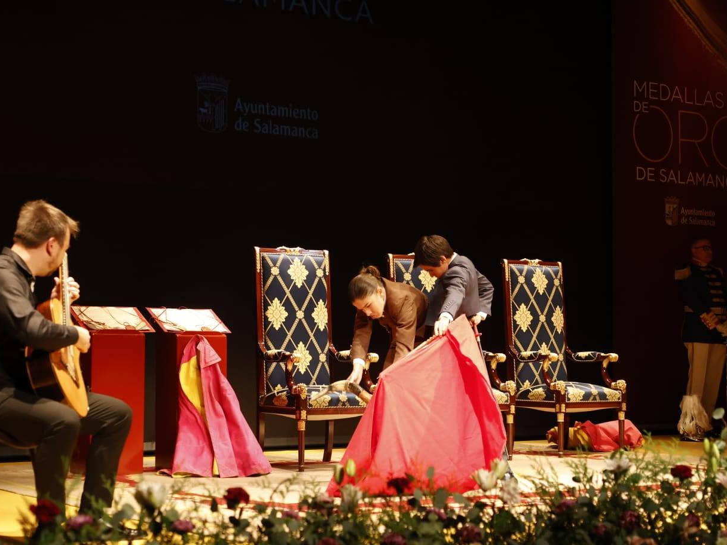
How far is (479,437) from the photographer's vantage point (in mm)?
4250

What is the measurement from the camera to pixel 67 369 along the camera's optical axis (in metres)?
3.24

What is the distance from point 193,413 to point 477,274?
1.66m

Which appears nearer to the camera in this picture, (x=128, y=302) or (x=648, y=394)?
(x=128, y=302)

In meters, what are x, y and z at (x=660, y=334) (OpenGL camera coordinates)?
(2.44, -0.51, -8.09)

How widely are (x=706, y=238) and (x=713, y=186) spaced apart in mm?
455

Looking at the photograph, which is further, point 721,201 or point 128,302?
point 721,201

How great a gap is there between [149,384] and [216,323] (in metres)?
0.93

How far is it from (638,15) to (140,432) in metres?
5.44

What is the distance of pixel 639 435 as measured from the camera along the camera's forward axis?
693 centimetres

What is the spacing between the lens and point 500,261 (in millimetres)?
7310

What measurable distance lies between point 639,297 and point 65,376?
5.79 meters

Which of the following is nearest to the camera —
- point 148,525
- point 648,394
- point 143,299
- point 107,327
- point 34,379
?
point 148,525

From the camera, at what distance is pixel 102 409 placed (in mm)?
3330

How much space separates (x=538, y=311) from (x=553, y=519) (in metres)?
4.64

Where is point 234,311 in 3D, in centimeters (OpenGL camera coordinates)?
(-84, -25, -638)

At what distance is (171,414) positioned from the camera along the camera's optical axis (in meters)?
5.31

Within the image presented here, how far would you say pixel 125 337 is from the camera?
16.9ft

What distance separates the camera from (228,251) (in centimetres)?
635

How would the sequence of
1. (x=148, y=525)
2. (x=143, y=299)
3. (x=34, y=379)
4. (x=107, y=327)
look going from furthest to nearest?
1. (x=143, y=299)
2. (x=107, y=327)
3. (x=34, y=379)
4. (x=148, y=525)

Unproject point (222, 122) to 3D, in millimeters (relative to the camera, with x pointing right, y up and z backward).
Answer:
(-892, 953, -6231)

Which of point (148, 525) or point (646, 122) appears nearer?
point (148, 525)

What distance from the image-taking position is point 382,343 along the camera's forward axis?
23.0 ft
